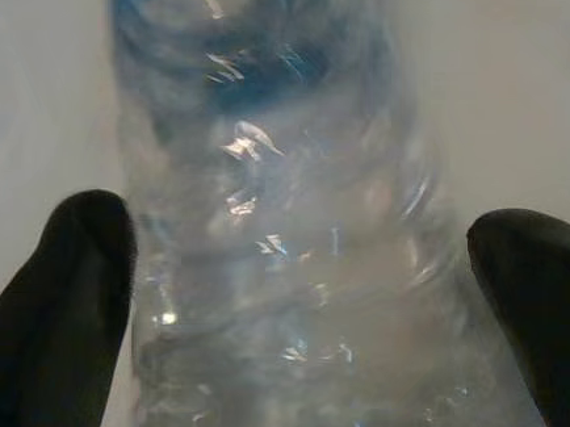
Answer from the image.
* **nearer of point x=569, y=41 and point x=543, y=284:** point x=543, y=284
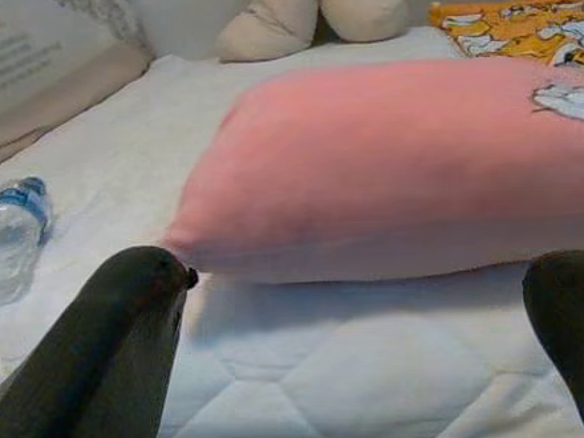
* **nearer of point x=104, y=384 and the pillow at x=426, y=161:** point x=104, y=384
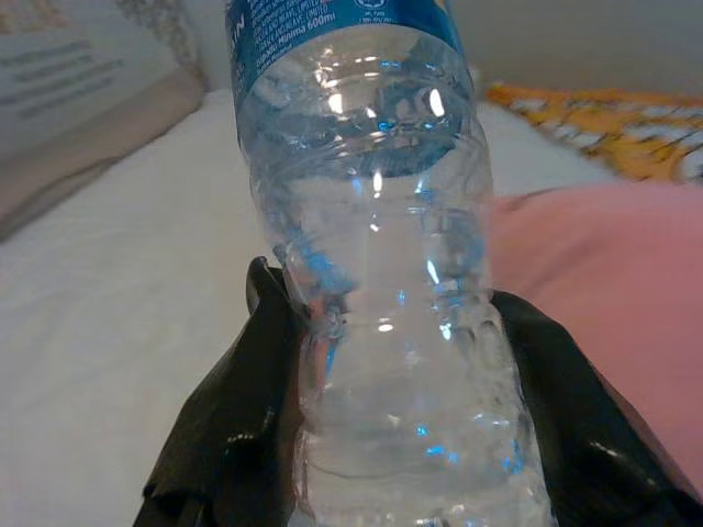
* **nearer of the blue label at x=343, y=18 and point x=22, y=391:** blue label at x=343, y=18
